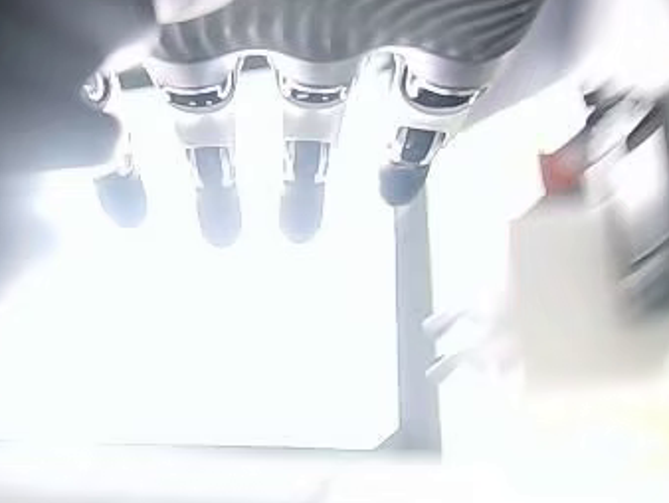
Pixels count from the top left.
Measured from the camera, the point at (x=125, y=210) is 0.186 metres away.
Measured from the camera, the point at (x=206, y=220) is 0.153 metres away.
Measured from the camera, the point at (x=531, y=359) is 0.655 metres away.
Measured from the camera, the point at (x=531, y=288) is 0.689 metres away.
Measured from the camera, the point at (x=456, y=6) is 0.094 metres away.
